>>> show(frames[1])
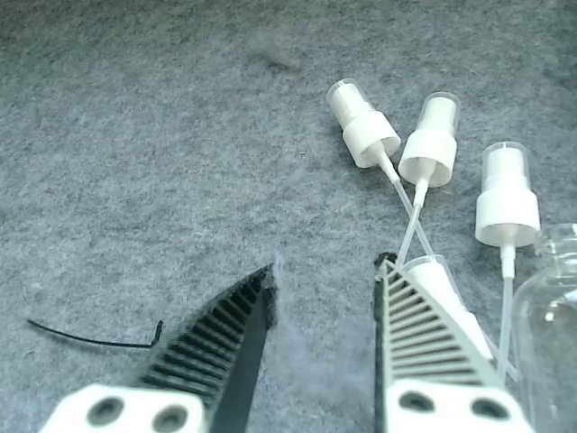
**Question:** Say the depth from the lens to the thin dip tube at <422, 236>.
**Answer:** It's 0.179 m away.

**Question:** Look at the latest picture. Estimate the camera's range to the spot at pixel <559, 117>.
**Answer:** It's 0.190 m away.

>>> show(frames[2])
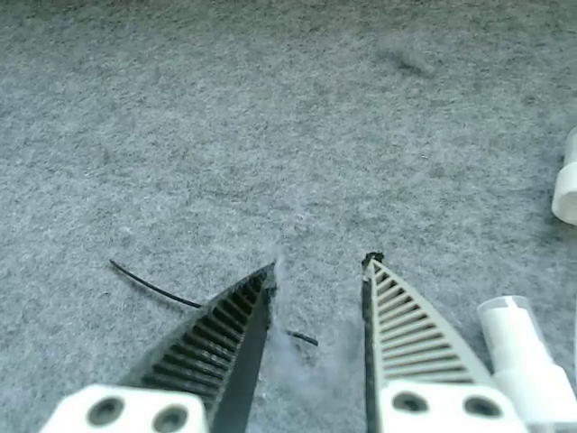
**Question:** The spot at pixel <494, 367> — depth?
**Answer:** Depth: 0.136 m.

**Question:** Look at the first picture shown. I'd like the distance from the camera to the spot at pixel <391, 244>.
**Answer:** Roughly 0.181 m from the viewpoint.

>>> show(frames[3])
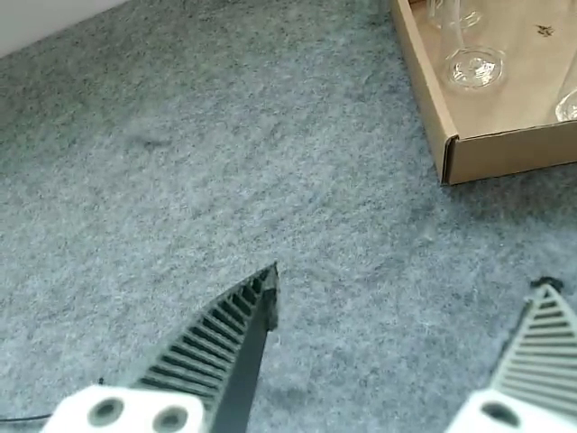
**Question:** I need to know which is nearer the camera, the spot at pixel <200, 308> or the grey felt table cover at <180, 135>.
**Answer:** I'd say the spot at pixel <200, 308>.

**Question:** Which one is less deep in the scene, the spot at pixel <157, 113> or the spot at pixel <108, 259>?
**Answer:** That's the spot at pixel <108, 259>.

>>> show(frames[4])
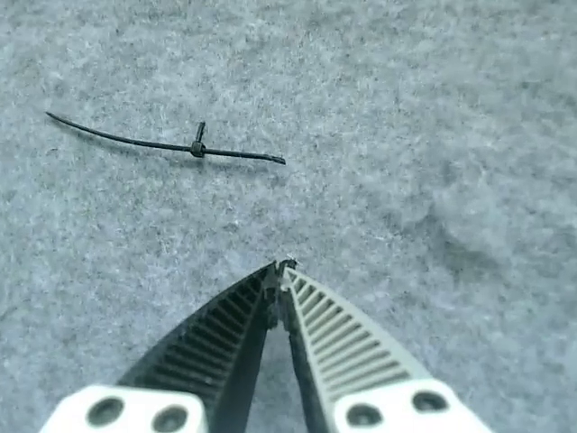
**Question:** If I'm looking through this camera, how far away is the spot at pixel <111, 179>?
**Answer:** About 0.163 m from the camera.

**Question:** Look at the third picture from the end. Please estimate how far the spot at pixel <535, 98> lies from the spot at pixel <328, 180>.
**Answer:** That's roughly 0.112 m.

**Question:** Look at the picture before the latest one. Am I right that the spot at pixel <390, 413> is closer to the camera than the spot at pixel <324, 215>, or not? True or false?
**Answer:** true

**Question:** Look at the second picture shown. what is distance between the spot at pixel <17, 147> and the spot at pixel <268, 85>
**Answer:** Just about 0.165 m.

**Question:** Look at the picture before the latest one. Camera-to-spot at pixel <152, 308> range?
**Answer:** 0.231 m, roughly.

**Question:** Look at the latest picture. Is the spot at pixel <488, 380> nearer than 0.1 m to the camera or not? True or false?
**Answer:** false

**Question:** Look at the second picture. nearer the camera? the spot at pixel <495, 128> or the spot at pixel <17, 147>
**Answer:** It's the spot at pixel <495, 128>.

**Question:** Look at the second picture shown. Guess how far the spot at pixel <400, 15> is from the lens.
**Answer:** The depth is 0.260 m.

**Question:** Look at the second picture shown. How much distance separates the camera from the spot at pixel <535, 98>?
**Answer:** Maybe 0.205 m.

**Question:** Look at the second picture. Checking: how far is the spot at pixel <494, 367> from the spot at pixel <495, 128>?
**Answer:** Somewhere around 0.118 m.

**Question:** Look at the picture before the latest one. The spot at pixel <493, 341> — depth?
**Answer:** Its depth is about 0.179 m.

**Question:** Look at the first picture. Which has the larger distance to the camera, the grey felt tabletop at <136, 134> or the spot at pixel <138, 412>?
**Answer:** The grey felt tabletop at <136, 134>, I'd say.

